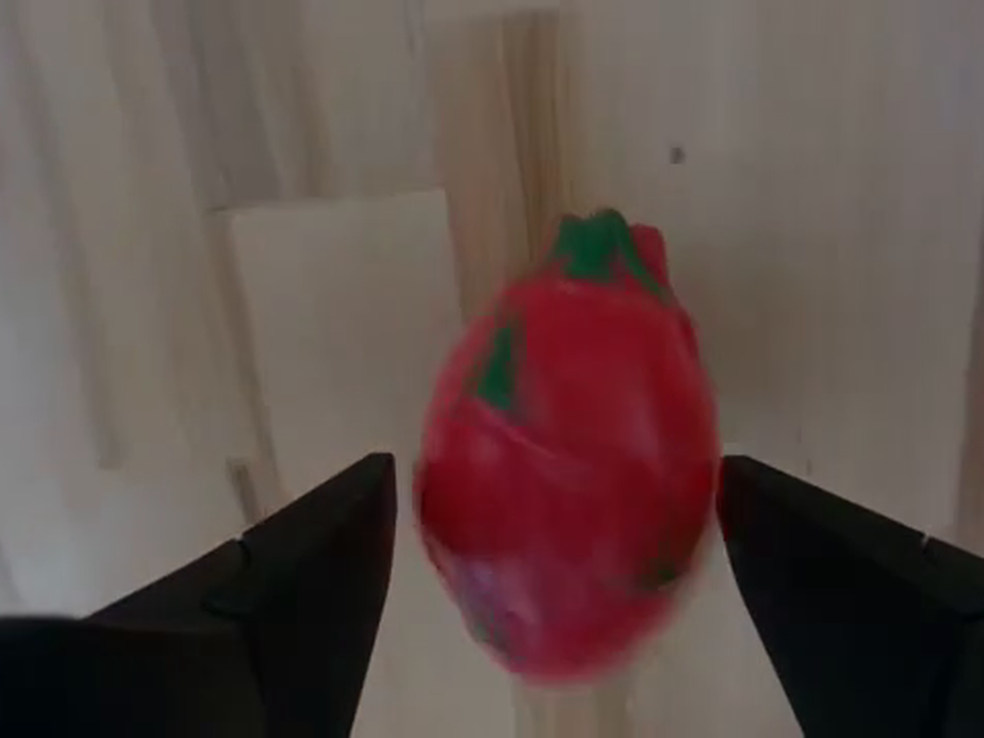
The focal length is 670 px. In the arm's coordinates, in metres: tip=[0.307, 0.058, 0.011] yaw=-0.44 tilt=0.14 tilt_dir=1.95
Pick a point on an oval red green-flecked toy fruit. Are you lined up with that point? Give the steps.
Oval red green-flecked toy fruit: at (568, 449)
Where the gripper would land: (560, 490)
Error right in the image ≈ 0.002 m
Error up in the image ≈ 0.015 m
Image right, in the arm's axes = (cos(yaw), sin(yaw)) = (cos(-0.44), sin(-0.44)) = (0.905, -0.426)
Image up, in the arm's axes = (-sin(yaw), cos(yaw)) = (0.426, 0.905)
Move = error right * image right + error up * image up = 0.002 * (0.905, -0.426) + 0.015 * (0.426, 0.905) = (0.008, 0.013) m
Goal = tip + move = (0.307, 0.058) + (0.008, 0.013) = (0.315, 0.071) m
Length of the move = sqrt(0.008^2 + 0.013^2) = 0.015 m
Lined up (within 0.02 m)? 0.015 < 0.02, so yes
